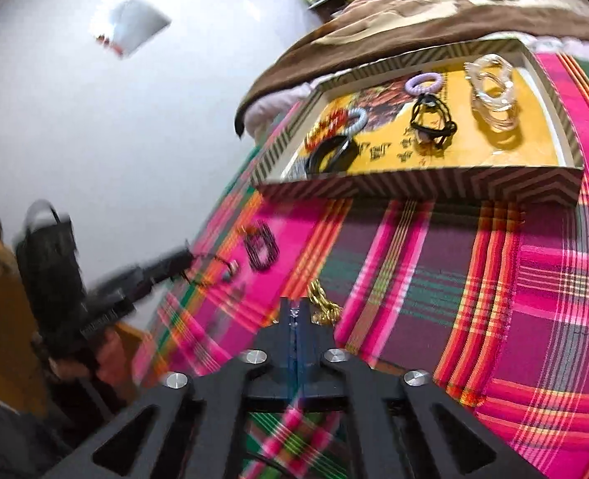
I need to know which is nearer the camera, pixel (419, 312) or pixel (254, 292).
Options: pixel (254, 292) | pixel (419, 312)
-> pixel (419, 312)
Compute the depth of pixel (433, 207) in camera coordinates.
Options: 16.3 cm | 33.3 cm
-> 16.3 cm
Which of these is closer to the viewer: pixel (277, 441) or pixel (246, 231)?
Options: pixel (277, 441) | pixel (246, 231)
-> pixel (277, 441)
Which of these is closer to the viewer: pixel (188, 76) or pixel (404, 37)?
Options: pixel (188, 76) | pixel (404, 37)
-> pixel (404, 37)
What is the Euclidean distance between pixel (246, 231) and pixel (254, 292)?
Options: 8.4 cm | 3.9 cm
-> 8.4 cm
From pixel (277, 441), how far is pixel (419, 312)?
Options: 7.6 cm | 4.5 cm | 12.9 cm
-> 12.9 cm
